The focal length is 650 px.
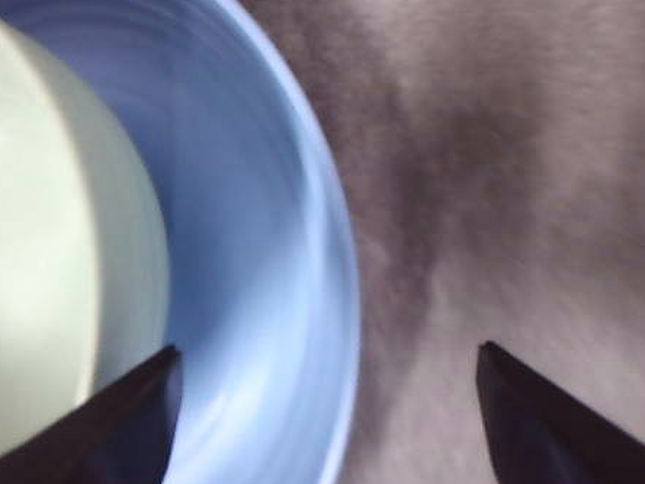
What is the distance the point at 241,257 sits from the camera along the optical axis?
0.176 metres

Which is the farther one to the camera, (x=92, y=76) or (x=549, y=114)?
(x=92, y=76)

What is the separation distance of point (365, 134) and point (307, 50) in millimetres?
28

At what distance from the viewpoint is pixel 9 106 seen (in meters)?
0.184

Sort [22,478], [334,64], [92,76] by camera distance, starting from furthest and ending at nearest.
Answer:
[92,76] → [334,64] → [22,478]

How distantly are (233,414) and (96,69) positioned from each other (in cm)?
10.6

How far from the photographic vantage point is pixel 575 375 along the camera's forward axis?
5.88 inches

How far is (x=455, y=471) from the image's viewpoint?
0.160m

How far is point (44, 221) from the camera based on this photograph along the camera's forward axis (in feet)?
0.643

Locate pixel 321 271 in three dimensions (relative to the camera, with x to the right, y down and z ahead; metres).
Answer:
(0.000, 0.007, 0.162)

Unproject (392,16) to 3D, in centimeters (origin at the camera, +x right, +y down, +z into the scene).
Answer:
(1.8, -5.7, 16.2)

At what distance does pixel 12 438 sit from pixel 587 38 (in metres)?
0.184

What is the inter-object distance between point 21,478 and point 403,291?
0.102 meters

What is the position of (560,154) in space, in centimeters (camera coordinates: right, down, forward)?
(5.4, -2.0, 14.9)

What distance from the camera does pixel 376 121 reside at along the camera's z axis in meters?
0.165

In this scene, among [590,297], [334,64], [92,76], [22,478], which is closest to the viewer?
[22,478]

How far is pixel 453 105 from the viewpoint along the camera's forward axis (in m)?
0.158

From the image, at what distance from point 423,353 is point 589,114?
0.224 feet

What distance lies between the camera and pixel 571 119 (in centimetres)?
14.8

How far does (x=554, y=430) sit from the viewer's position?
90mm

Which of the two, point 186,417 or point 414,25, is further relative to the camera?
point 186,417

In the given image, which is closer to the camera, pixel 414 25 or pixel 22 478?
pixel 22 478

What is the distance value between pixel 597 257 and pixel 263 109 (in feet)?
0.287
